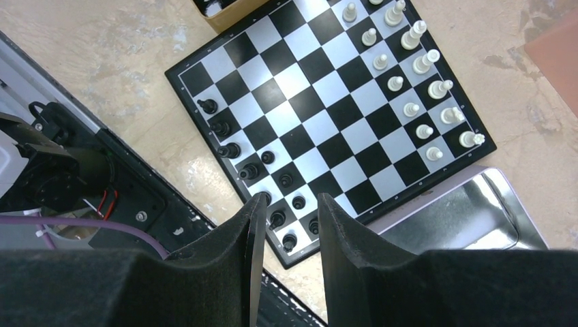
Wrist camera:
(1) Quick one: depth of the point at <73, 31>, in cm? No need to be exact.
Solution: about 37 cm
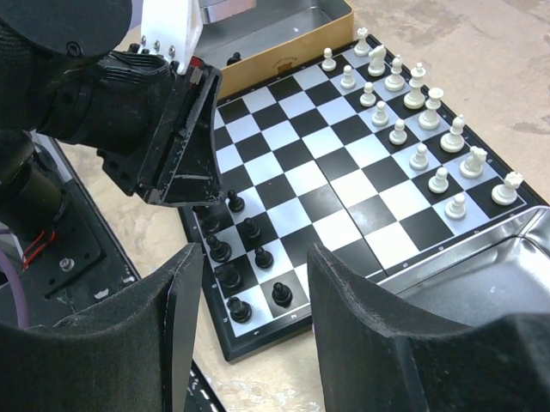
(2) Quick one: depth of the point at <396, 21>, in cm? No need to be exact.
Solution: about 48 cm
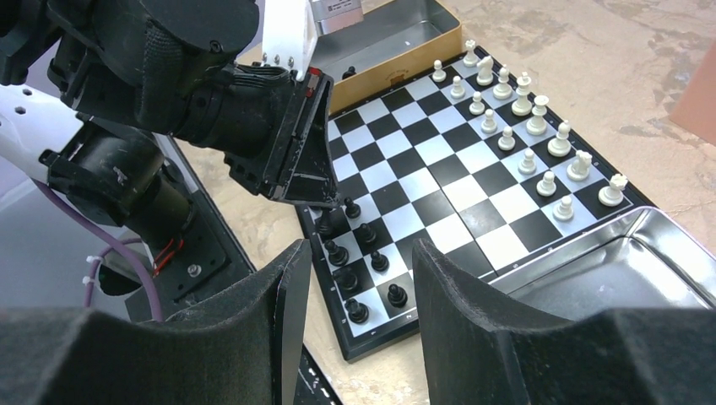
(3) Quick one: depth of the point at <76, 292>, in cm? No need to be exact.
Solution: about 42 cm
